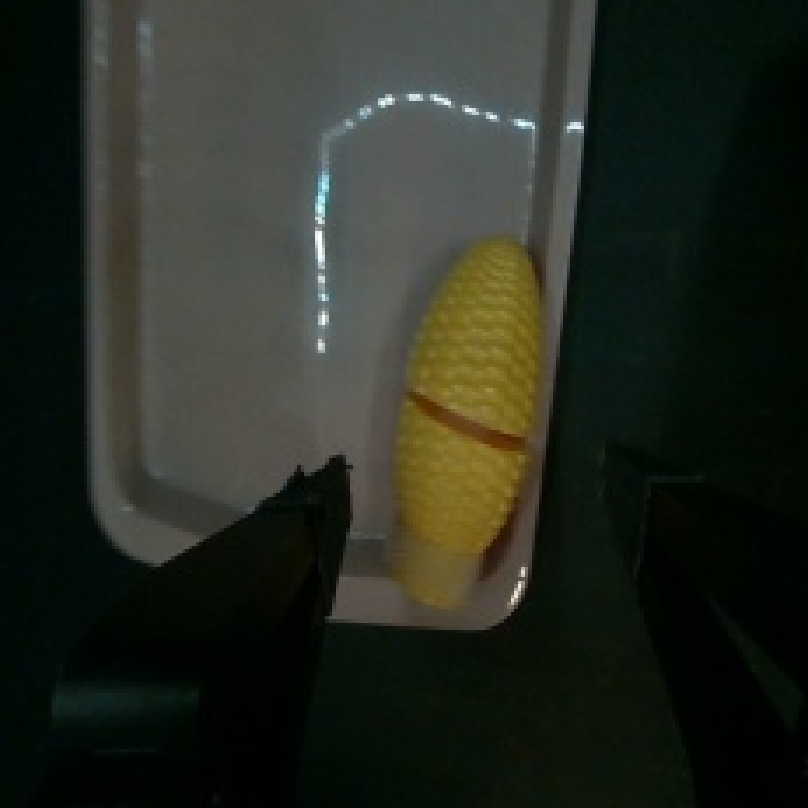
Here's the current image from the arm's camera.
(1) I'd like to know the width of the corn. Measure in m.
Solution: 0.034
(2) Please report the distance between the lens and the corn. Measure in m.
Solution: 0.142
